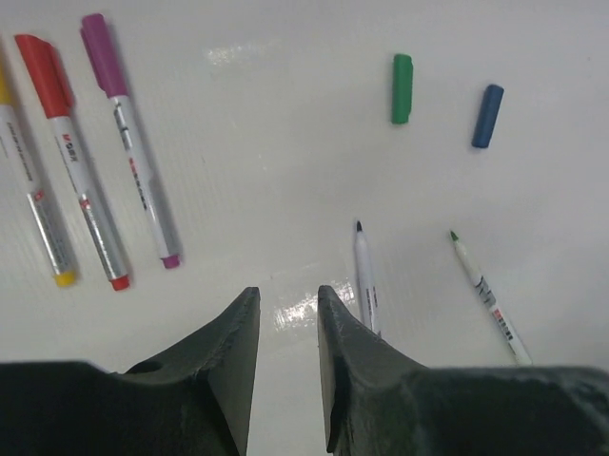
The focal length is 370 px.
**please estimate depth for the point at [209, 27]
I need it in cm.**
around 21.2cm

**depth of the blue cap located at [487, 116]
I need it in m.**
around 0.251m

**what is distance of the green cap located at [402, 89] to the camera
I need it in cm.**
around 23.3cm

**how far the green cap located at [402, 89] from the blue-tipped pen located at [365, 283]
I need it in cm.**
around 12.8cm

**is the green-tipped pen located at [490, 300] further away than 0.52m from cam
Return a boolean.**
false

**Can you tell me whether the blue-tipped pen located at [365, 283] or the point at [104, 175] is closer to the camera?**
the point at [104, 175]

